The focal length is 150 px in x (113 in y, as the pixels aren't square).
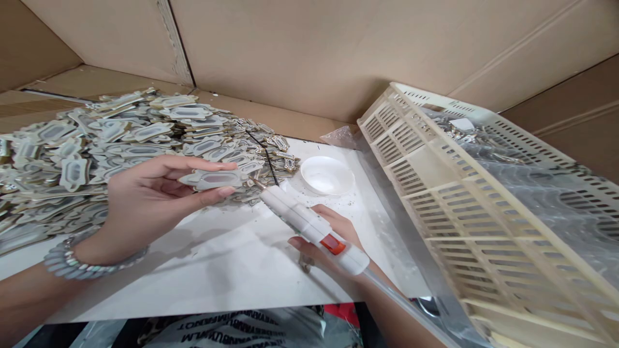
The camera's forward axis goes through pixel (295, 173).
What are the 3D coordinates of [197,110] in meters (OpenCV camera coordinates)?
(-0.141, -0.120, 0.219)

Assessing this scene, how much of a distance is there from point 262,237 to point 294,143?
290 millimetres

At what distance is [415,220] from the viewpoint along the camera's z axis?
0.271 m

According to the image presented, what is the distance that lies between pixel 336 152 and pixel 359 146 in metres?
0.093

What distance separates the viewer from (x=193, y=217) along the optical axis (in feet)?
0.751

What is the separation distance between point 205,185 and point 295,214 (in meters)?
0.082

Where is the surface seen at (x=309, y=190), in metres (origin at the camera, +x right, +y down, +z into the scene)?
(0.030, 0.049, 0.318)

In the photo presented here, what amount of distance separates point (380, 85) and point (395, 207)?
435mm

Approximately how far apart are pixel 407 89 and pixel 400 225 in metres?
0.430

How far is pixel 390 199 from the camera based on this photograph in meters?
0.363

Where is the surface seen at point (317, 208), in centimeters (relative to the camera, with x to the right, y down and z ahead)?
(2.8, 6.2, 19.7)

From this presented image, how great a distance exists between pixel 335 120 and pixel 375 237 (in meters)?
0.478

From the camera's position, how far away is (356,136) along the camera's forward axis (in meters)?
0.477

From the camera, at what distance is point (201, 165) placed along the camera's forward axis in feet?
0.404

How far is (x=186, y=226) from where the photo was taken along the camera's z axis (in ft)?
0.721

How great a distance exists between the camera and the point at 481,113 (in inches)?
17.36

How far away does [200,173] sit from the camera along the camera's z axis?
125 millimetres

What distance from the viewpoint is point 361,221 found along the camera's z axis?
11.89 inches
